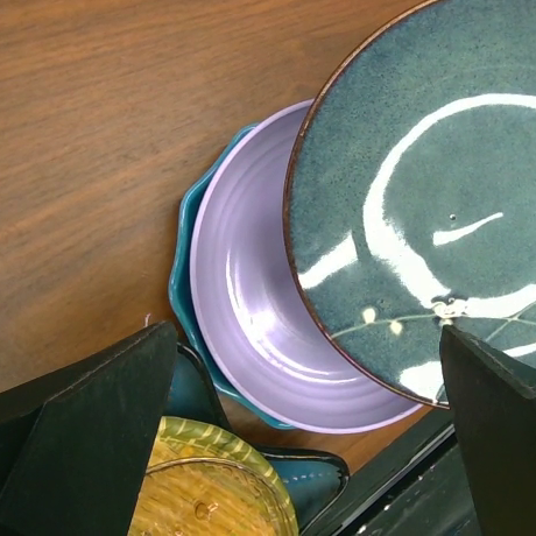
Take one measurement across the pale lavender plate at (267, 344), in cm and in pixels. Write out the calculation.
Physical size ≈ 16.8 cm
Edges: (232, 151), (333, 432)
Apparent size = √((333 − 232)² + (432 − 151)²) = 299 px
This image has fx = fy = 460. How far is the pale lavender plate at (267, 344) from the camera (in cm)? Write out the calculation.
Distance = focal length × physical size / apparent size = 460 × 16.8 / 299 = 25.8 cm
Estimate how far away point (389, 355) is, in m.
0.245
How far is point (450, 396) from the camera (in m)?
0.138
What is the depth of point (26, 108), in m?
0.224
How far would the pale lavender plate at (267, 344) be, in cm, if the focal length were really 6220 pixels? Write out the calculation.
Distance = focal length × physical size / apparent size = 6220 × 16.8 / 299 = 349.5 cm
